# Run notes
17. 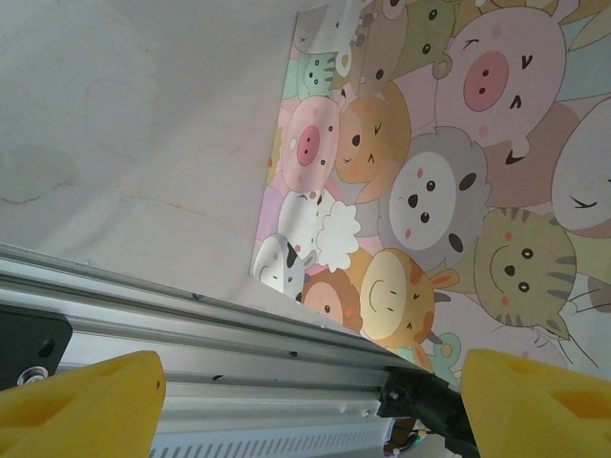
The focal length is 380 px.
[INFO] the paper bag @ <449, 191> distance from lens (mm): 182
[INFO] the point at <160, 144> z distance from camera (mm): 235
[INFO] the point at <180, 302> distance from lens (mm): 276
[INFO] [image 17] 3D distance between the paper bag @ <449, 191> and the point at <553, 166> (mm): 45
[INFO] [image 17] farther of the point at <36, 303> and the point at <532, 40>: point at <36, 303>
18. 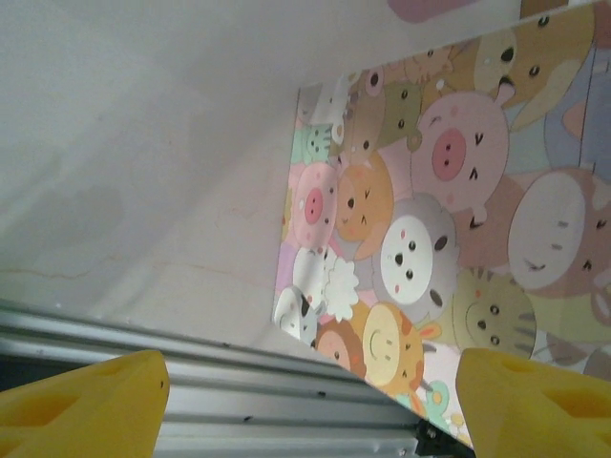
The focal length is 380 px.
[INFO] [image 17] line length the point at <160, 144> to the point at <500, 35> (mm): 194
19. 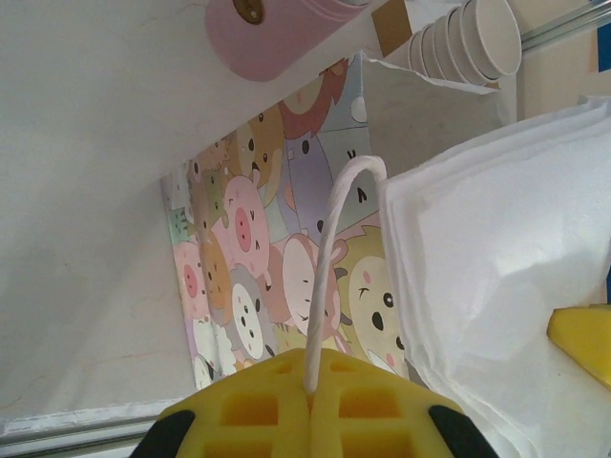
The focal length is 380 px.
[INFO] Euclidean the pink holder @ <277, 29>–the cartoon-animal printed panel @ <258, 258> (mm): 234
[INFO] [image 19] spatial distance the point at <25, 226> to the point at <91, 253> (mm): 51
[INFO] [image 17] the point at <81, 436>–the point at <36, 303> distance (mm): 190
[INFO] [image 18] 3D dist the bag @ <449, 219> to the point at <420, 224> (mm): 18
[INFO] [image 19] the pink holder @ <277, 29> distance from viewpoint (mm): 336
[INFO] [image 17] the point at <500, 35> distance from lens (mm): 166
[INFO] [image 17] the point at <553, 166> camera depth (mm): 149
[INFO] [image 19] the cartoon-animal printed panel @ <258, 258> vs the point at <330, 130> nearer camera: point at <330, 130>
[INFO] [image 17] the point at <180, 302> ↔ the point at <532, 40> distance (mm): 260
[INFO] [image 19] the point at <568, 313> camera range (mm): 156
